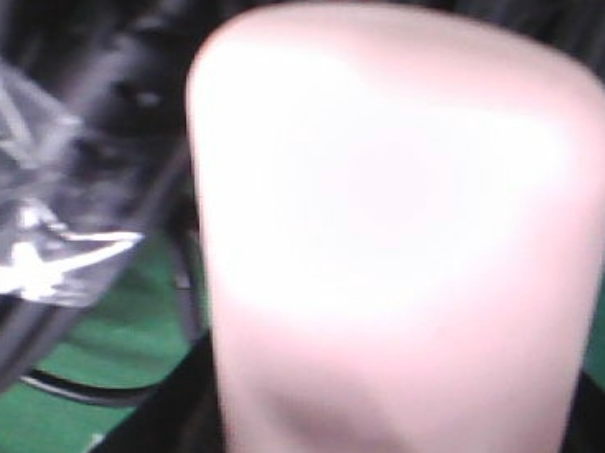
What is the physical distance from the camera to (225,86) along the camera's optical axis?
0.085 metres

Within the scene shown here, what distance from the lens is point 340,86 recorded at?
0.080 m

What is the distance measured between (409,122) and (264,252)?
2.3 centimetres

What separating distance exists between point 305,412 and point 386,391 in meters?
0.012

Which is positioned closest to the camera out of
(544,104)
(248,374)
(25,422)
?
(544,104)

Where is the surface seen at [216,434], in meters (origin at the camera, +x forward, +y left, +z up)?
(0.108, 0.011, -0.027)

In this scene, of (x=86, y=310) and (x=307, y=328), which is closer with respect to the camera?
(x=307, y=328)

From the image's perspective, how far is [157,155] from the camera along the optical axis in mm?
118

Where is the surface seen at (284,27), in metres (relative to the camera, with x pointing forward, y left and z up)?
(0.083, 0.002, 0.020)

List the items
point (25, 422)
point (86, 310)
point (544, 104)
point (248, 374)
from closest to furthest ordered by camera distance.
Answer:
point (544, 104) → point (248, 374) → point (86, 310) → point (25, 422)

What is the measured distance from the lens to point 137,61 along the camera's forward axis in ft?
0.360

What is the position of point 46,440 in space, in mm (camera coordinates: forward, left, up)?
(201, 59, -50)

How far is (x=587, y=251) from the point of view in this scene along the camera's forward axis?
8.4 centimetres

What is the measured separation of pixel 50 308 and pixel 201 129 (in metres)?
0.047

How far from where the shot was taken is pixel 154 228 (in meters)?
0.125

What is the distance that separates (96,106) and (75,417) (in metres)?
0.103

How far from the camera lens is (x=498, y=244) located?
0.082m

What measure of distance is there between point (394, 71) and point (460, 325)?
28mm

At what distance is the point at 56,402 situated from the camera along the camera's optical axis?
19.0cm

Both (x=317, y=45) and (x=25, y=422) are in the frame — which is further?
(x=25, y=422)

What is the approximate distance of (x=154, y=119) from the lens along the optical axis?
115 millimetres

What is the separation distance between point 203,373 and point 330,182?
38mm

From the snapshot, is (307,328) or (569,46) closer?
(307,328)
